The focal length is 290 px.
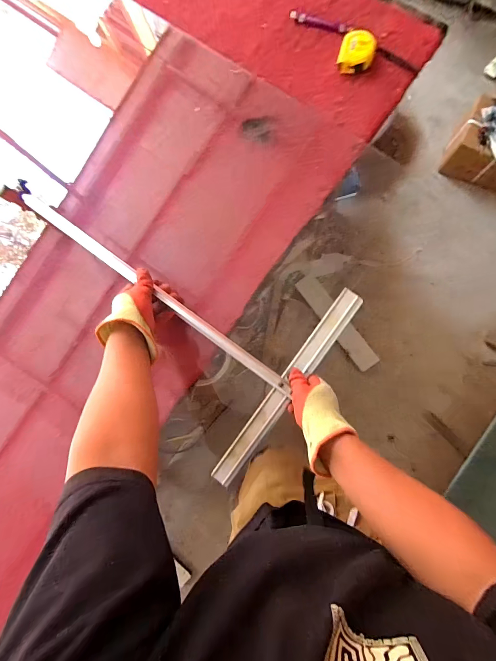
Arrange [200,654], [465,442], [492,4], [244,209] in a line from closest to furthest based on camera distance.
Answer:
[200,654] < [465,442] < [492,4] < [244,209]

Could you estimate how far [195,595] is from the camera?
23.4 centimetres

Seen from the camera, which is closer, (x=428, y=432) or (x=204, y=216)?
(x=428, y=432)

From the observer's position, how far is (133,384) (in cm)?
42.7

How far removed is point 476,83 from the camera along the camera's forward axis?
1.639 meters

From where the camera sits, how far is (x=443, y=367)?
1.360 m

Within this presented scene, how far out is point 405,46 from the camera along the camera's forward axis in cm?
66.1

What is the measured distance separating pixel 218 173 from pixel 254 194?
1.158 ft

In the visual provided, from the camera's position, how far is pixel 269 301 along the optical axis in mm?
1393

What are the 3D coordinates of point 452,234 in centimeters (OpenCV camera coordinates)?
(98.9, -45.4, 141.0)

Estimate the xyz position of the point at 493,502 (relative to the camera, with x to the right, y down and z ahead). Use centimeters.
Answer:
(146.8, 103.9, 162.9)

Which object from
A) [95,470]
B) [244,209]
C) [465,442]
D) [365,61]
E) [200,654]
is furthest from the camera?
[244,209]

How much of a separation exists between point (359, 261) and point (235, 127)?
5.198ft

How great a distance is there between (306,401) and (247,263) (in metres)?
2.256

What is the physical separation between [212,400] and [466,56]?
2320mm

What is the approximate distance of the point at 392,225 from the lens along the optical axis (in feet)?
4.819

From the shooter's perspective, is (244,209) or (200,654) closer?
(200,654)

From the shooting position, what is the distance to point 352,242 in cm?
151.6

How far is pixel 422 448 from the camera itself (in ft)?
4.243

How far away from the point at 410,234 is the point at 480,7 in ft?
4.196

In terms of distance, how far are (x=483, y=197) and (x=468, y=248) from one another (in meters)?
0.231

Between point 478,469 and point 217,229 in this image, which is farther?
point 217,229

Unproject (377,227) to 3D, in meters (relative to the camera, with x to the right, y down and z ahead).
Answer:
(0.655, -0.513, 1.485)
